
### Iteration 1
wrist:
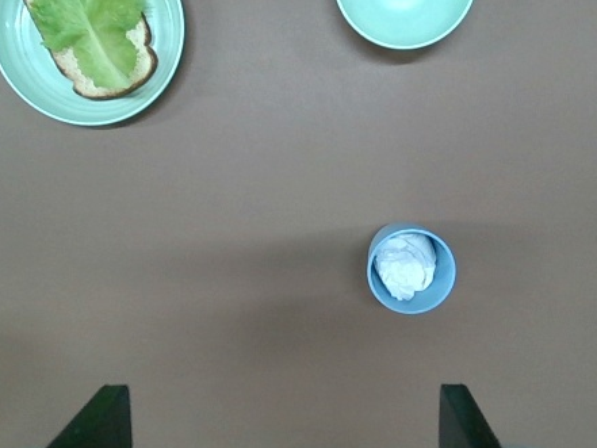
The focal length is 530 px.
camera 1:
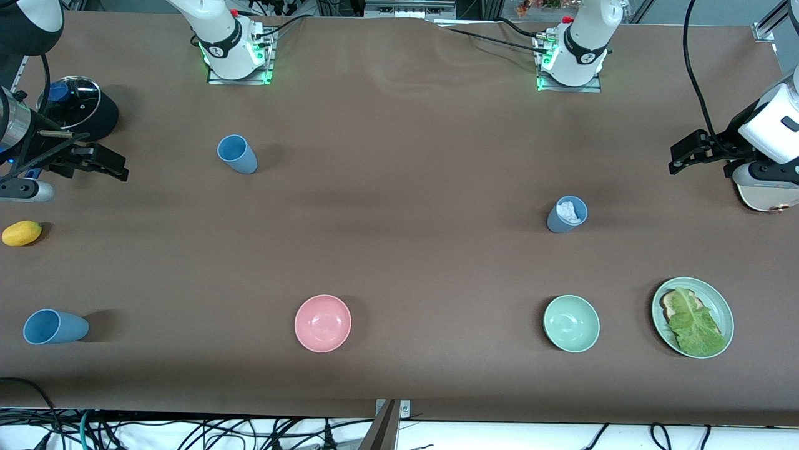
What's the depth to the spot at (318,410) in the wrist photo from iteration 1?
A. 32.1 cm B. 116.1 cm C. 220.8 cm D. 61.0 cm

D


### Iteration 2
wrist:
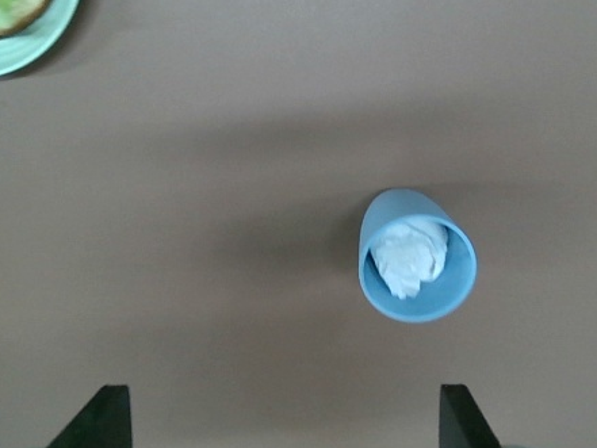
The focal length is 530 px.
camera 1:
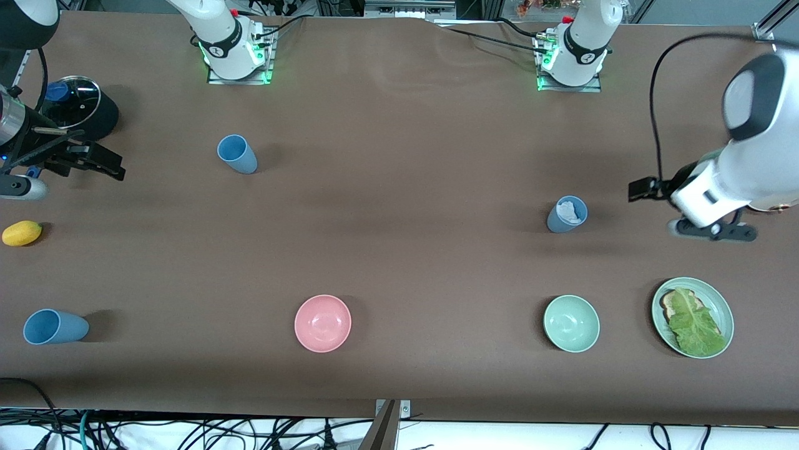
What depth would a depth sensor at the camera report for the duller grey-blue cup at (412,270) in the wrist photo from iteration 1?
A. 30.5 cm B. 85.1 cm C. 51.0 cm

C

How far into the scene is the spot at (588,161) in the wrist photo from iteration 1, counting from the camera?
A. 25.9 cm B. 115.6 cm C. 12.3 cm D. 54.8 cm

D

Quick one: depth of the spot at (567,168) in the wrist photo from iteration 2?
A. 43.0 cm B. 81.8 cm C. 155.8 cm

A

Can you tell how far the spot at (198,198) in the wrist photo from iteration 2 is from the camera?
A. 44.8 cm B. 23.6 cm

A

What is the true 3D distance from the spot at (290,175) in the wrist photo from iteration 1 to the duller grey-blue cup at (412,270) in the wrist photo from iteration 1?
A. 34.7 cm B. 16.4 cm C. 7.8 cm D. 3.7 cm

B

